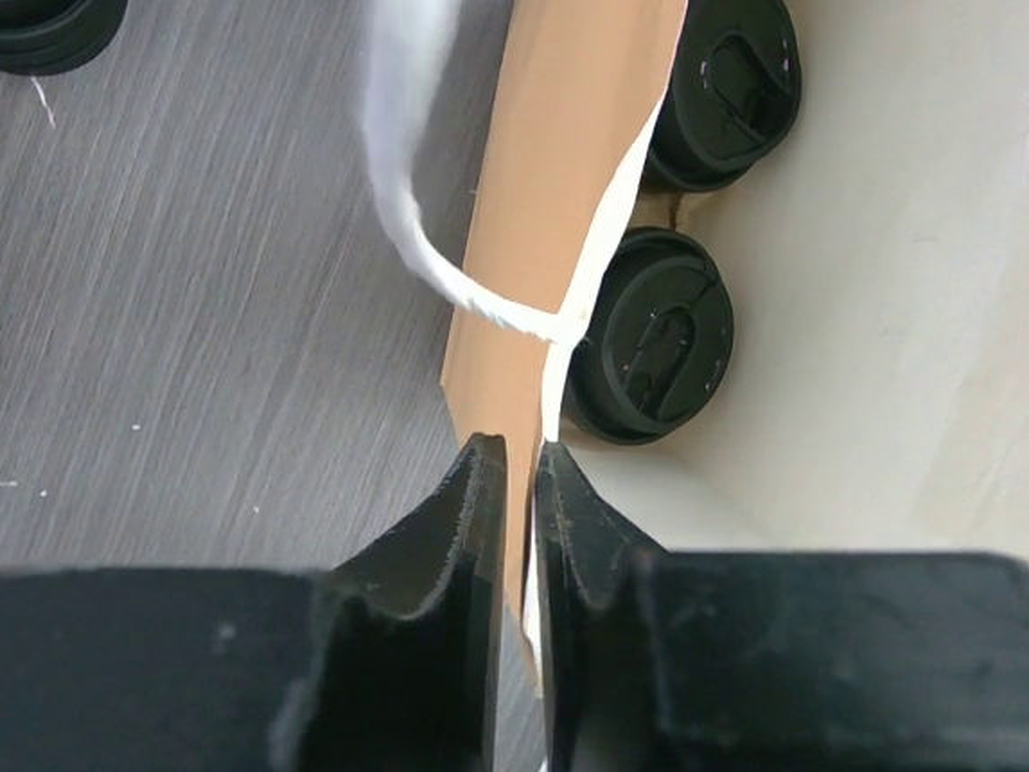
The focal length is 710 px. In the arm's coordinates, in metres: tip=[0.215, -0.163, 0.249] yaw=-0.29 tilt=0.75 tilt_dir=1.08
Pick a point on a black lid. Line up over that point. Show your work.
Black lid: pixel (649, 363)
Going straight down, the gripper lands at: (438, 333)
Error right in the picture ~ 0.073 m
Error up in the picture ~ 0.000 m
Picture right, in the arm's axes = (cos(yaw), sin(yaw)) = (cos(-0.29), sin(-0.29)) = (0.958, -0.286)
Picture up, in the arm's axes = (-sin(yaw), cos(yaw)) = (0.286, 0.958)
Move = error right * picture right + error up * picture up = 0.073 * (0.958, -0.286) + 0.000 * (0.286, 0.958) = (0.070, -0.021) m
Target = tip + move = (0.215, -0.163) + (0.070, -0.021) = (0.285, -0.184) m
Distance to move = sqrt(0.070**2 + (-0.021)**2) = 0.073 m
Lined up before the move (within 0.02 m)? 0.073 >= 0.02, so no
